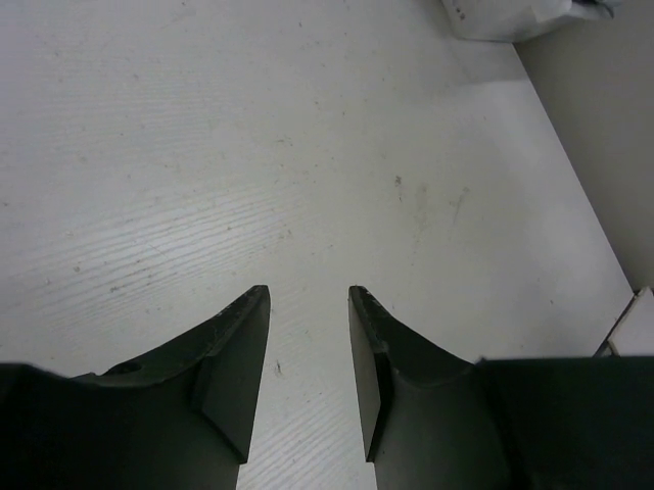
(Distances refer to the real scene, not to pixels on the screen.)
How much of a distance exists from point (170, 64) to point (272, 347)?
7.77 inches

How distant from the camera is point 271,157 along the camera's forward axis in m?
0.288

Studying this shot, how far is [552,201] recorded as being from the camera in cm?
51.8

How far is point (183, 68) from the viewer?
0.876ft

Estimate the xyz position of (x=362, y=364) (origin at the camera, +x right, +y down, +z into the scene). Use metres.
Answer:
(0.012, 0.031, 0.109)

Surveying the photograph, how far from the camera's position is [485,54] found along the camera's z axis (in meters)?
0.529

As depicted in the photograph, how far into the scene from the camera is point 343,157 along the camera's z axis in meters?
0.328

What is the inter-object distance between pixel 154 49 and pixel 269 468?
0.890 ft

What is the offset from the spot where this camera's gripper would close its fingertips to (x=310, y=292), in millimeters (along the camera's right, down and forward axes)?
(-2, 12, 125)

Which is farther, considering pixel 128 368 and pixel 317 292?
pixel 317 292

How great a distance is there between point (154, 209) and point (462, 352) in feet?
0.888

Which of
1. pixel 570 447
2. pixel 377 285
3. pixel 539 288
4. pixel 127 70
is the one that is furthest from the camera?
pixel 539 288

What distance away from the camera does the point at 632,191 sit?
577 mm

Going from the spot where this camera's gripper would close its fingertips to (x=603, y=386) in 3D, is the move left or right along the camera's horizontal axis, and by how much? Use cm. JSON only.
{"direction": "right", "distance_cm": 2.8}

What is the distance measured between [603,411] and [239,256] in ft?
0.764

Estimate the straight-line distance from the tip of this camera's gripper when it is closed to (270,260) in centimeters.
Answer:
11.8

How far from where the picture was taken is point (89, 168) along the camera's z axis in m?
0.217

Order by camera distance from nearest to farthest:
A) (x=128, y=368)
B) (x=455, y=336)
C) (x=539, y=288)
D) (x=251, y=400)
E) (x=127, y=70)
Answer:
(x=128, y=368) < (x=251, y=400) < (x=127, y=70) < (x=455, y=336) < (x=539, y=288)

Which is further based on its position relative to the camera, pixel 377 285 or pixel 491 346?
pixel 491 346

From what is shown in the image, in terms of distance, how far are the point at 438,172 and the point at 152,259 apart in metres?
0.287

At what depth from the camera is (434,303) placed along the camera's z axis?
340 mm

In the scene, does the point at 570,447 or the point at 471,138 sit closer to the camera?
the point at 570,447

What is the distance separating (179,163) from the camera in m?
0.247

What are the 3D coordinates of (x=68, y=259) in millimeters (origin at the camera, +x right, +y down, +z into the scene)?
(-127, 5, 200)

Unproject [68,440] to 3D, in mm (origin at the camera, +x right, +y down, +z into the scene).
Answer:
(-26, 20, 41)

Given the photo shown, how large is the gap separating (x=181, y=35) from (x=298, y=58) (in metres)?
0.098

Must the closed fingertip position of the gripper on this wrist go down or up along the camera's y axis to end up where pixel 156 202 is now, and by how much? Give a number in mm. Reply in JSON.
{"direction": "up", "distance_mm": 45}
